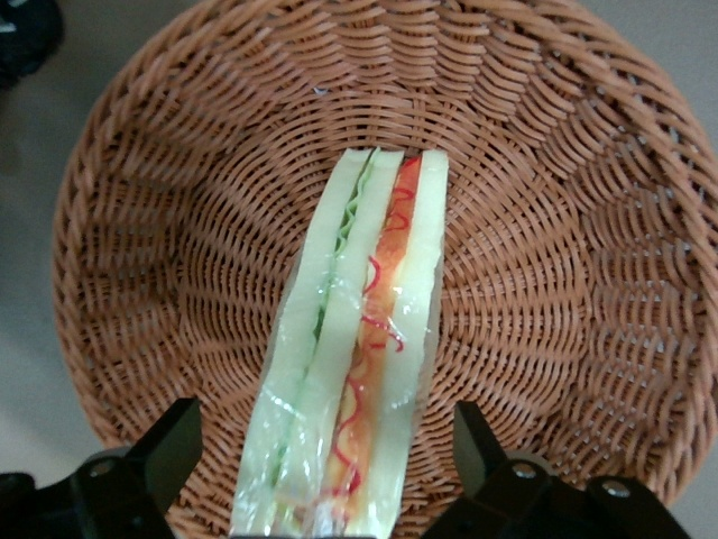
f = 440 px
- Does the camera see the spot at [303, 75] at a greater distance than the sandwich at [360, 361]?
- Yes.
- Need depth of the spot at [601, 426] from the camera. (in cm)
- 20.1 centimetres.
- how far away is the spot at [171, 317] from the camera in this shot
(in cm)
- 24.4 centimetres.
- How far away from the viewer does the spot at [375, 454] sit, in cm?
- 13.6 centimetres.
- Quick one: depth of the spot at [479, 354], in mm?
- 222 millimetres.
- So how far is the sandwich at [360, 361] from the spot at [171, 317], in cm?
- 14.4 centimetres.
